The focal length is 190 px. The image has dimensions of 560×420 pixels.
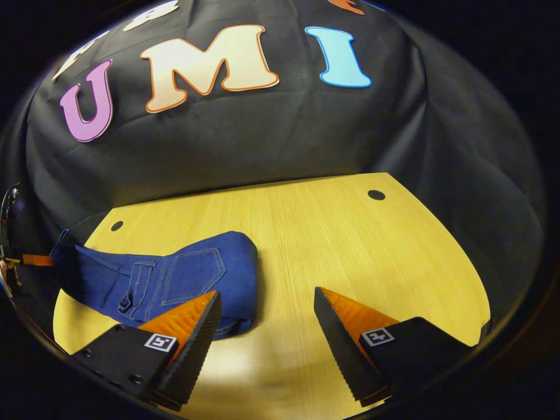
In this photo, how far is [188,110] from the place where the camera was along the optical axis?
1.223 ft

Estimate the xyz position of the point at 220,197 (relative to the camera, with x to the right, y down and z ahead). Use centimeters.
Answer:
(-17.0, -4.2, 53.1)

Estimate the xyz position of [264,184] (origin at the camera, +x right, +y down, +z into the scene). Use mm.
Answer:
(-46, -87, 572)

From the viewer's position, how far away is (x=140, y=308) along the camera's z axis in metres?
0.22

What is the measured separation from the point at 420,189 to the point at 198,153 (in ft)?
3.08

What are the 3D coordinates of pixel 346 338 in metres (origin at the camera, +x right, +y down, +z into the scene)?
(0.038, 0.078, 0.075)

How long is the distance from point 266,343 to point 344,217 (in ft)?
1.09

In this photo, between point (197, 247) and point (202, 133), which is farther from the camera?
point (202, 133)

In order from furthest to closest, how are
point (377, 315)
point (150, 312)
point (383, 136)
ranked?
point (383, 136)
point (150, 312)
point (377, 315)

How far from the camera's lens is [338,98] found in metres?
0.42

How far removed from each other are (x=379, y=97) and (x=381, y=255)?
0.52 meters

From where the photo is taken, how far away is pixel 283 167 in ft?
1.74

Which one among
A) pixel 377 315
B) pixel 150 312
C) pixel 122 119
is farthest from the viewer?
pixel 122 119

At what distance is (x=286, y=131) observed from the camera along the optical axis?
0.46m

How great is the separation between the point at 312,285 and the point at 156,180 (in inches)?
21.00

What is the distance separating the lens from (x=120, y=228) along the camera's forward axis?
43.2cm

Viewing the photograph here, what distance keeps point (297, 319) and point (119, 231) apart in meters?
0.55

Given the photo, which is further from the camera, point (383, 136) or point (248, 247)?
point (383, 136)

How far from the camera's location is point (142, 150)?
0.41 metres

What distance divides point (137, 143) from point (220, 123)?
250 millimetres

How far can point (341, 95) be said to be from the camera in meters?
0.41

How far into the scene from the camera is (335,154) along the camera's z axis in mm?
529
